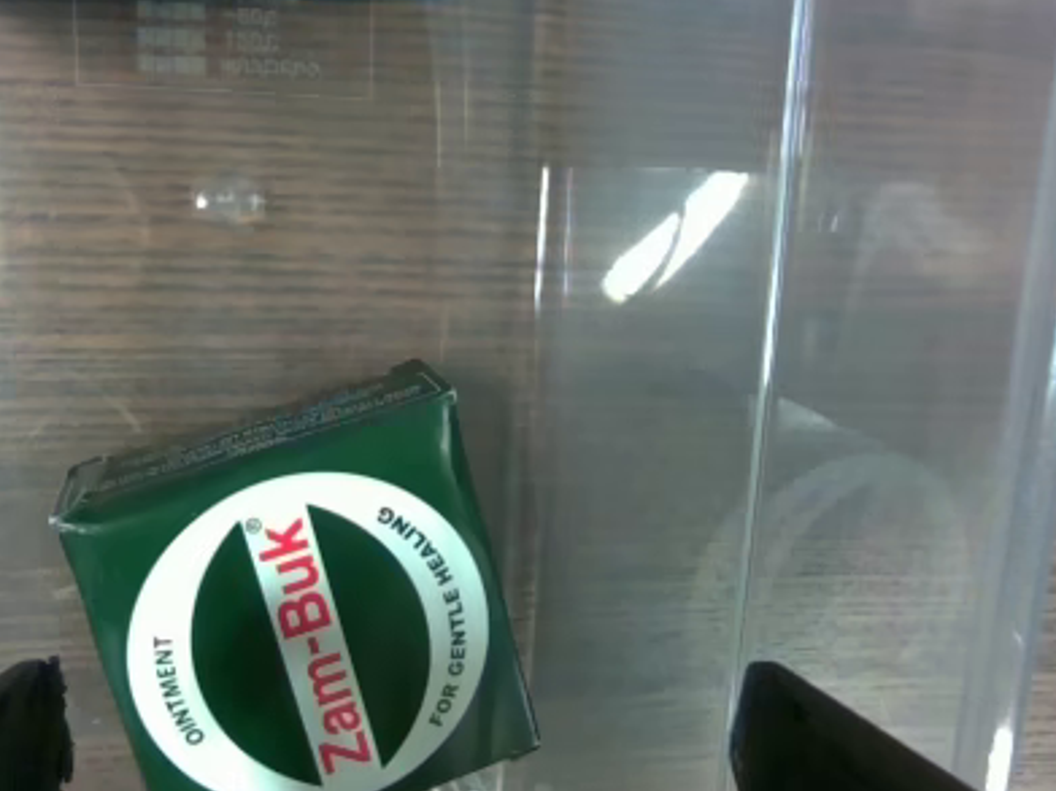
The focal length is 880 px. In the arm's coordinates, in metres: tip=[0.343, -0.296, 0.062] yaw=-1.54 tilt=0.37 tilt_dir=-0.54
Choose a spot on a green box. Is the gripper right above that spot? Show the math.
Green box: pixel (276, 543)
Spot straight below the gripper: (356, 602)
Gap right in the picture ~ -0.011 m
Gap up in the picture ~ 0.009 m
Picture right, in the arm's axes = (cos(yaw), sin(yaw)) = (cos(-1.54), sin(-1.54)) = (0.031, -1.000)
Picture up, in the arm's axes = (-sin(yaw), cos(yaw)) = (1.000, 0.031)
Move = gap right * picture right + gap up * picture up = -0.011 * (0.031, -1.000) + 0.009 * (1.000, 0.031) = (0.009, 0.011) m
Goal = tip + move = (0.343, -0.296) + (0.009, 0.011) = (0.352, -0.285) m
Distance to move = sqrt(0.009**2 + 0.011**2) = 0.014 m
Lined up (within 0.02 m)? 0.014 < 0.02, so yes
